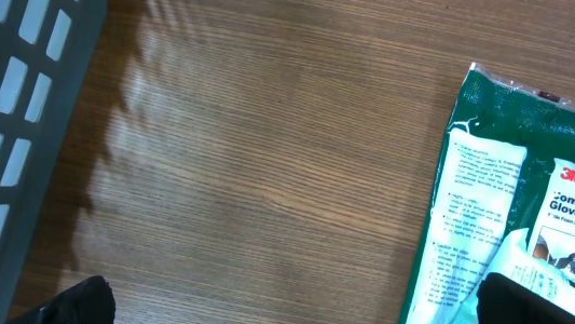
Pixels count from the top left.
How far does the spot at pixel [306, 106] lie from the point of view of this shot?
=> 9.6 inches or so.
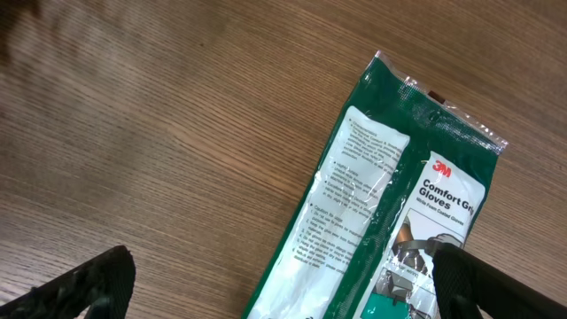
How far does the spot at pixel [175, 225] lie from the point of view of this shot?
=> 7.7 inches or so.
